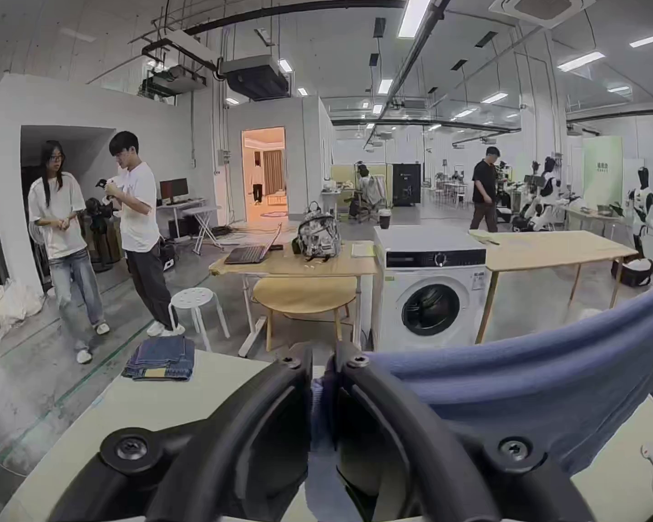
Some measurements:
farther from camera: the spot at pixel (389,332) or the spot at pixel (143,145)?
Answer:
The spot at pixel (143,145).
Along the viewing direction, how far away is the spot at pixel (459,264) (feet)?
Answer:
4.2 feet.
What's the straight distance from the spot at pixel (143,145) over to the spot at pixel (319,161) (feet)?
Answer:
13.0 feet.
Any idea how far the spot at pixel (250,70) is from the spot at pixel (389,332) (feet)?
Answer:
16.5 feet.
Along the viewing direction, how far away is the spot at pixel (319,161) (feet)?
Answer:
19.2 feet.
